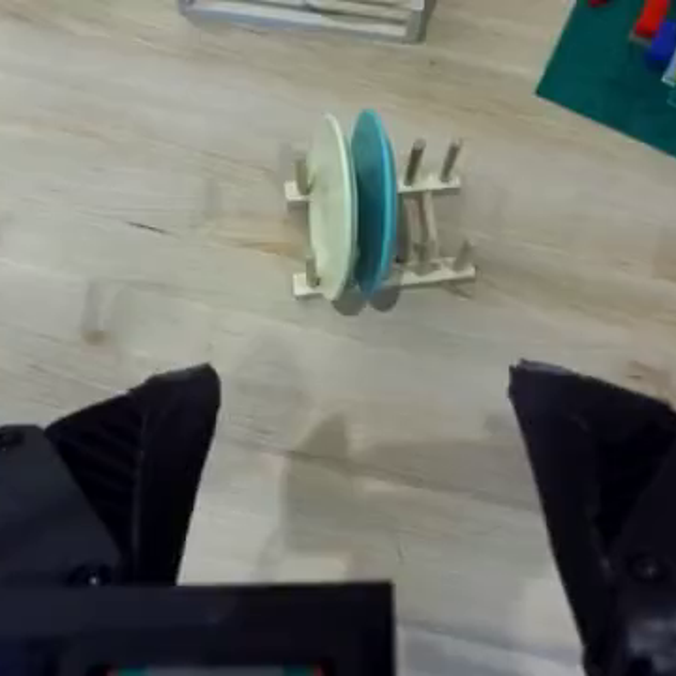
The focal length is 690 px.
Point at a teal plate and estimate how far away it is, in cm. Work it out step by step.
Position in the image: (370, 139)
Endpoints: (372, 111), (378, 289)
Size in the image = sqrt((378 - 372)^2 + (289 - 111)^2) = 178 px
True size ≈ 10.5 cm
Depth = focal length * true size / size in the image = 690 * 10.5 / 178 = 40.7 cm
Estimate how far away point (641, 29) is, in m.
0.519
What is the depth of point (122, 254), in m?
0.482
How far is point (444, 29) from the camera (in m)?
0.532
